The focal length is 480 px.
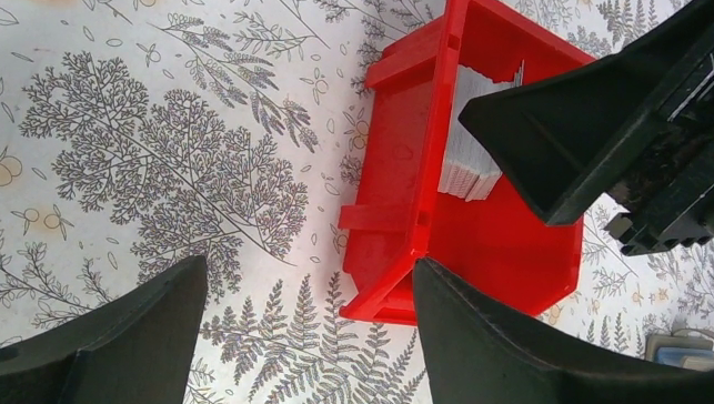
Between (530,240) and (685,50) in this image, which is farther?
(530,240)

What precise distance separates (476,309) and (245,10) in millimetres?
227

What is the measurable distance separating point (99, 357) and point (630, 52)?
184mm

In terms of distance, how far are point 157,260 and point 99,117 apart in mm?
77

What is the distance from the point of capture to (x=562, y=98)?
0.199m

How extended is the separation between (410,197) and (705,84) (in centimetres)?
12.1

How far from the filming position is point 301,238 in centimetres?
27.8

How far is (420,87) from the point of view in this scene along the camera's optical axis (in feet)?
0.837

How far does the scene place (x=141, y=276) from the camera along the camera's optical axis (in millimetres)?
232

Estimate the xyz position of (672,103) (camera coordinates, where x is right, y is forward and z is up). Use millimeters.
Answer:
(99, 158, 31)

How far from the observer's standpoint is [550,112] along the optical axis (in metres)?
0.202

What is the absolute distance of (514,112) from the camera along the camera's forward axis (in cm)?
21.4

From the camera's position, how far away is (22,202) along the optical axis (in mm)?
206

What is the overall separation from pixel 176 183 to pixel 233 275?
0.192 ft

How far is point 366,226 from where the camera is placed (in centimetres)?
26.2

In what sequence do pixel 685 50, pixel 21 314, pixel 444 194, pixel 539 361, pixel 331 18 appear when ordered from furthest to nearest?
pixel 444 194, pixel 331 18, pixel 21 314, pixel 685 50, pixel 539 361

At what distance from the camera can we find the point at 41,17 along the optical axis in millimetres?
213

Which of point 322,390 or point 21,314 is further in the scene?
point 322,390

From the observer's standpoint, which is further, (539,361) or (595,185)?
(595,185)

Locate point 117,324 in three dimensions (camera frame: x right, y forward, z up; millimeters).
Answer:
(-46, 87, -24)

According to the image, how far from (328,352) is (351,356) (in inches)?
0.66

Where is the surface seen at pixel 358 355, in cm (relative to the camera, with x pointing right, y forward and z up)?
(0.0, 29.5, -9.5)

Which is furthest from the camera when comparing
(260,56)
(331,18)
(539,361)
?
(331,18)
